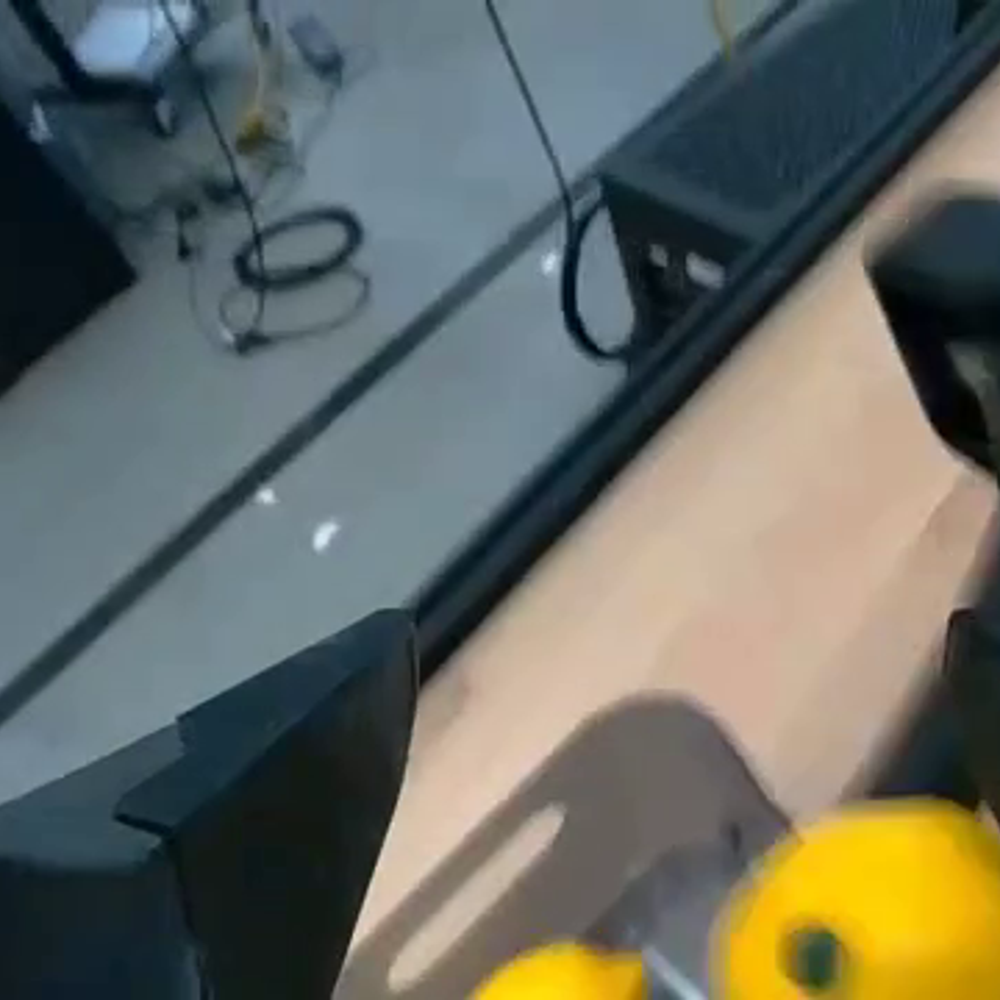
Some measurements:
Question: Which way and how far, on each of its three axes, should the hand travel to reach the yellow lemon-shaped fruit near <879, 912>, in centimetres? Roughly is fine.
Answer: Estimate: 2 cm right, 3 cm down and 1 cm back.

